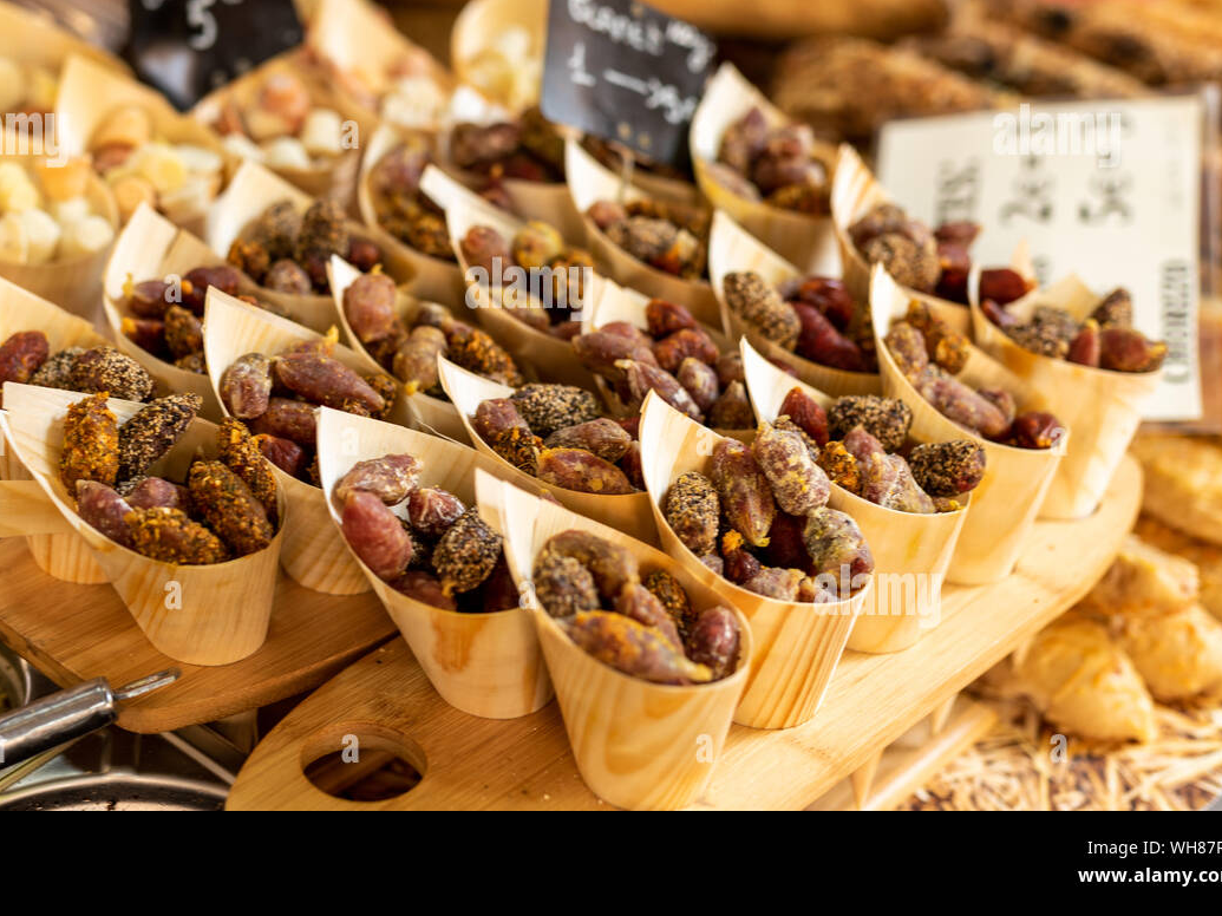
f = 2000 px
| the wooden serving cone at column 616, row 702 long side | 10.8 centimetres |
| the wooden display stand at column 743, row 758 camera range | 58.2 centimetres |
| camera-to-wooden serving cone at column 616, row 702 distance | 54.8 centimetres |
